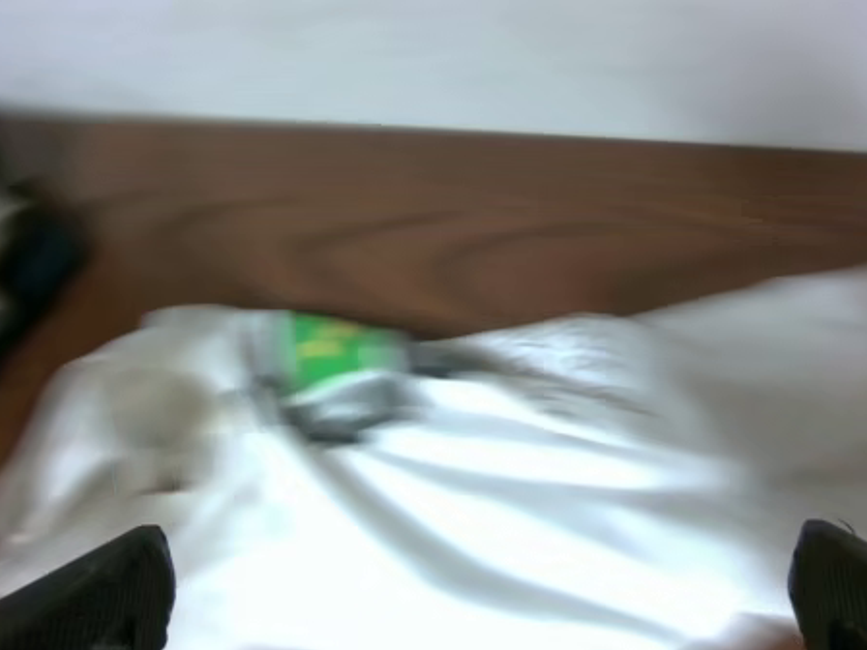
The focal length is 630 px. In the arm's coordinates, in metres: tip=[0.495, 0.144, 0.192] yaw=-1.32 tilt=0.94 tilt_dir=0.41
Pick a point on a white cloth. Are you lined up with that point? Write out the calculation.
White cloth: pixel (548, 532)
Where the gripper would land, going straight down: (579, 644)
Error right in the image ≈ -0.012 m
Error up in the image ≈ 0.047 m
Image right, in the arm's axes = (cos(yaw), sin(yaw)) = (cos(-1.32), sin(-1.32)) = (0.248, -0.969)
Image up, in the arm's axes = (-sin(yaw), cos(yaw)) = (0.969, 0.248)
Move = error right * image right + error up * image up = -0.012 * (0.248, -0.969) + 0.047 * (0.969, 0.248) = (0.043, 0.023) m
Goal = tip + move = (0.495, 0.144) + (0.043, 0.023) = (0.538, 0.167) m
Length of the move = sqrt(0.043^2 + 0.023^2) = 0.049 m
Lined up (within 0.02 m)? 0.049 >= 0.02, so no
